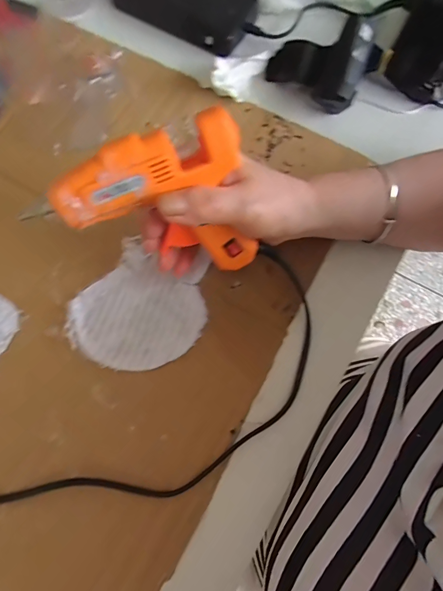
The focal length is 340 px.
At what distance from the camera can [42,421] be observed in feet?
0.828

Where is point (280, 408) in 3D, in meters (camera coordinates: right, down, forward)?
(0.046, 0.088, 0.264)

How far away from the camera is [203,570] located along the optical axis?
26.6 centimetres

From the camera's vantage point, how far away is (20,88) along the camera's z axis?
0.344 m

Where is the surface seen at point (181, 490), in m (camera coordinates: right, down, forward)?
(-0.029, 0.139, 0.242)

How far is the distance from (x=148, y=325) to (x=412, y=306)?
105.6cm

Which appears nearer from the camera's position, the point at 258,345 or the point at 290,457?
the point at 258,345

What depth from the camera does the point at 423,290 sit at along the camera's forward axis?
1097 millimetres

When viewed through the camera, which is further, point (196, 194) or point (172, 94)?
point (172, 94)

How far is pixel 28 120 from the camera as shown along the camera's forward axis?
333mm

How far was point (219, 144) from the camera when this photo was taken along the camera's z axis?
0.196 m

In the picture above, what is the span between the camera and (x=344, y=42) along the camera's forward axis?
1.019 feet

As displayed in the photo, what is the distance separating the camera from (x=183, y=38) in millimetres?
377

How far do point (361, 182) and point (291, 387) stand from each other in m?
0.165

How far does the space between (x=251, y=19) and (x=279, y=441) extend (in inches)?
17.83

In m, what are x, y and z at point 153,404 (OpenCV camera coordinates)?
(-0.052, 0.082, 0.257)

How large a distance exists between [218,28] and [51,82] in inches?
7.21

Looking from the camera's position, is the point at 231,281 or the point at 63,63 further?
the point at 63,63

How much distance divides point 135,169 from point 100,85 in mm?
225

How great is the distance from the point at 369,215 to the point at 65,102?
31.2 cm

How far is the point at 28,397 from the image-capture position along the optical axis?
0.256 m

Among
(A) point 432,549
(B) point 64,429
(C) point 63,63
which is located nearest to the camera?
(A) point 432,549

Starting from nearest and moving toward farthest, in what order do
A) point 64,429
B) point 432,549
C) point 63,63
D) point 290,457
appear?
point 432,549
point 64,429
point 290,457
point 63,63
